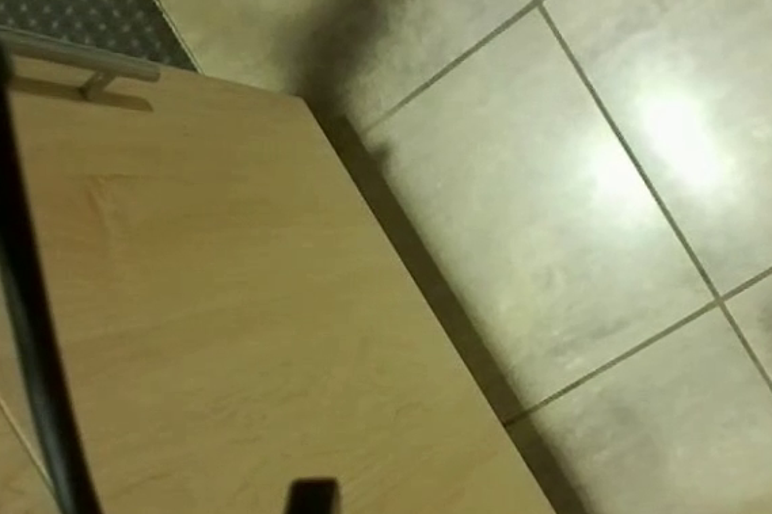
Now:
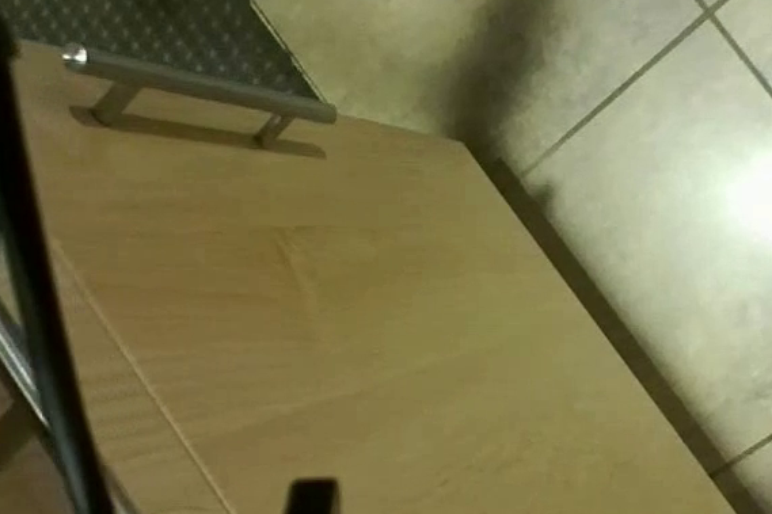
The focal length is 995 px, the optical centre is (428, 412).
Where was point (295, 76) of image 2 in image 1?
[154, 14]
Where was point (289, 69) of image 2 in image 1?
[149, 7]
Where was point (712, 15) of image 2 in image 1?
[540, 4]
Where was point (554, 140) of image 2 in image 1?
[393, 103]
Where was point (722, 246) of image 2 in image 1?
[535, 216]
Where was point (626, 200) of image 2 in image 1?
[454, 165]
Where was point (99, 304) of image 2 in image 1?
out of view
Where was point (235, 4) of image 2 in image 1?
out of view
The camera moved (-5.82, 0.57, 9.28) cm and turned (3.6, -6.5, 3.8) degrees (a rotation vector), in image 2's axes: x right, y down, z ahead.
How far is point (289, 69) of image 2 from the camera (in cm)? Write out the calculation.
Match in image 1: (149, 7)
Lens distortion: small
Corrected for the turn = (149, 7) rotated by (-3.6, 6.5, -3.8) degrees = (250, 102)
Parallax in x = 250 - 289 = -39 px
Pixels from centre = 250 - 428 = -178 px
Depth = (focal length · move right - pixels from centre · move ahead) / parallax = (995 · (-5.82) - (-178) · 9.28) / (-39) = (-5790.9 - (-1651.84)) / (-39) = -4139.06 / (-39) = 106.1 cm
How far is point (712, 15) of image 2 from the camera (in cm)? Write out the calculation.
Match in image 1: (540, 4)
Lens distortion: small
Corrected for the turn = (540, 4) rotated by (-3.6, 6.5, -3.8) degrees = (627, 59)
Parallax in x = 627 - 712 = -85 px
Pixels from centre = 627 - 428 = 199 px
Depth = (focal length · move right - pixels from centre · move ahead) / parallax = (995 · (-5.82) - 199 · 9.28) / (-85) = (-5790.9 - 1846.72) / (-85) = -7637.62 / (-85) = 89.9 cm
